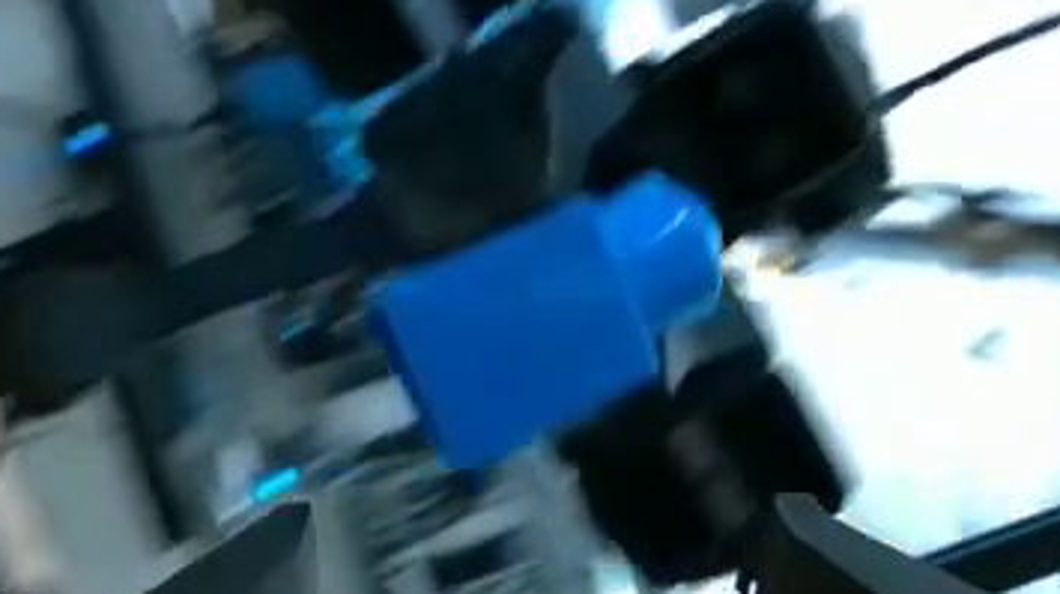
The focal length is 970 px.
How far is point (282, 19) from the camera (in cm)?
21.7
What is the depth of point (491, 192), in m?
0.180
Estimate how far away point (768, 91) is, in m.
0.235
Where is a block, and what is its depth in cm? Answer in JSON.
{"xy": [547, 320], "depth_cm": 13.7}
